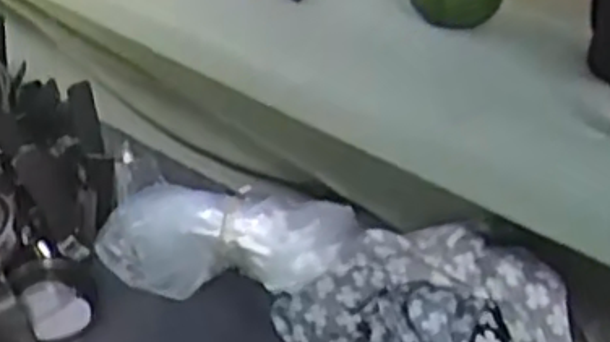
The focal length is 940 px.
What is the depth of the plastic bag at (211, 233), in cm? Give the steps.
Edges: (98, 233), (338, 260)
Actual size ≈ 18.2 cm
Apparent size = √((338 - 98)² + (260 - 233)²) = 242 px
Distance from the camera = focal length × actual size / apparent size = 940 × 18.2 / 242 = 70.7 cm
